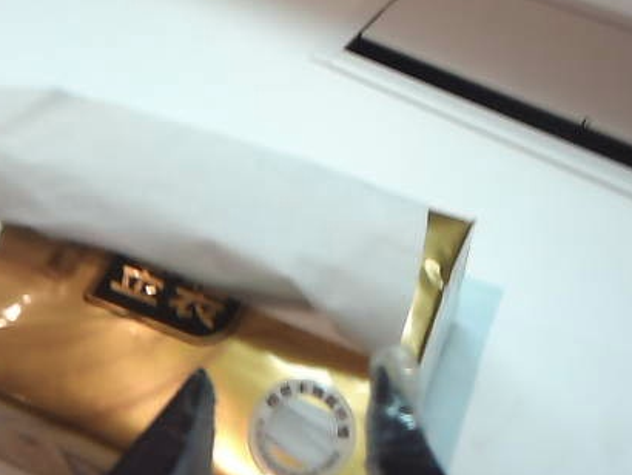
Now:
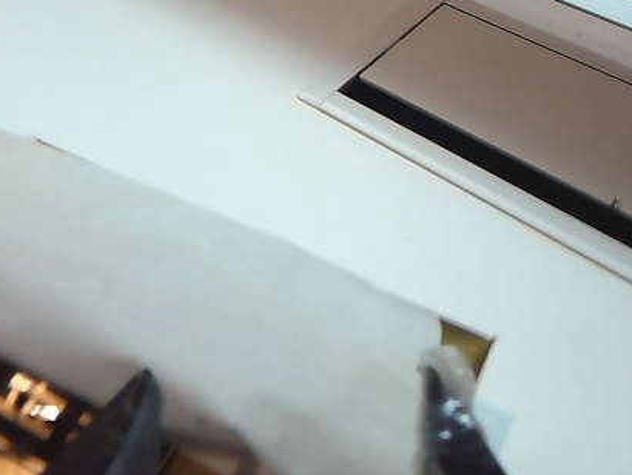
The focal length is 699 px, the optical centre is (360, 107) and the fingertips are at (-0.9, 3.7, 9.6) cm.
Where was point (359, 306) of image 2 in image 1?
[368, 199]
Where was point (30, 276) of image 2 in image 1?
[131, 194]
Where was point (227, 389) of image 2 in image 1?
[276, 253]
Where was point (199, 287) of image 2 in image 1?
[251, 193]
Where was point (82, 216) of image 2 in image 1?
[161, 153]
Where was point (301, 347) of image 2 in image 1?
[327, 225]
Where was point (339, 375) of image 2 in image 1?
[356, 241]
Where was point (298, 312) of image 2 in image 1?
[323, 204]
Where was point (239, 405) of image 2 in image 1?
[286, 261]
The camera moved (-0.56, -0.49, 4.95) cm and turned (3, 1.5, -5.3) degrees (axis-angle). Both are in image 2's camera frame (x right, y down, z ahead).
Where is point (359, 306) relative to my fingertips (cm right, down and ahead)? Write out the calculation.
Same point in image 1: (368, 199)
Lens distortion: small
With the camera's turn undone = (368, 199) rotated by (-3, -1.5, 5.3) degrees = (339, 236)
Parallax in y = 236 - 306 = -70 px
Pixels from centre = 236 - 107 = 129 px
Depth = (focal length × move down - pixels from centre × move ahead) / parallax = (699 × (-0.49) - 129 × 4.95) / (-70) = (-342.51 - 638.55) / (-70) = -981.06 / (-70) = 14.0 cm
Right of the camera = (x - centre x) × depth / focal length = (359 - 360) × 14.0 / 699 = 0.0 cm
Down from the camera = (y - centre y) × depth / focal length = (306 - 107) × 14.0 / 699 = 4.0 cm
Offset = (right, down, depth) - fingertips = (0.0, 4.0, 14.0) - (-0.9, 3.7, 9.6) = (0.9, 0.3, 4.4) cm
Would closing now pinch that exact spot? no
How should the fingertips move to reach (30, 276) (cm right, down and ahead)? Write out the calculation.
Same point in image 1: (131, 194)
Lens distortion: small
With the camera's turn undone = (131, 194) rotated by (-3, -1.5, 5.3) degrees = (100, 210)
Parallax in x = 100 - 30 = 70 px
Pixels from centre = 100 - 360 = -260 px
Depth = (focal length × move right - pixels from centre × move ahead) / parallax = (699 × (-0.56) - (-260) × 4.95) / 70 = (-391.44 - (-1287)) / 70 = 895.56 / 70 = 12.8 cm
Right of the camera = (x - centre x) × depth / focal length = (30 - 360) × 12.8 / 699 = -6.0 cm
Down from the camera = (y - centre y) × depth / focal length = (276 - 107) × 12.8 / 699 = 3.1 cm
Offset = (right, down, depth) - fingertips = (-6.0, 3.1, 12.8) - (-0.9, 3.7, 9.6) = (-5.1, -0.6, 3.2) cm
Would closing now pinch that exact spot? no
